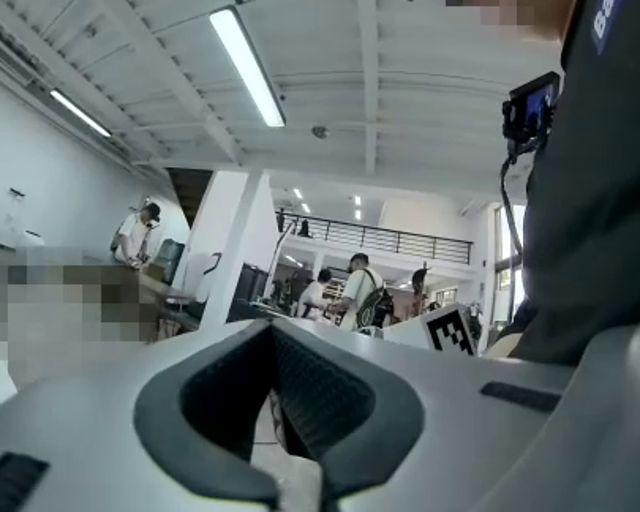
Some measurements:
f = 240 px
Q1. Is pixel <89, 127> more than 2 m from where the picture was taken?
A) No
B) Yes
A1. B

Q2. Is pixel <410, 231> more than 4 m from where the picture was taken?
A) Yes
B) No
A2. A

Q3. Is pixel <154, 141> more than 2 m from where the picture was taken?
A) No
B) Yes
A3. B

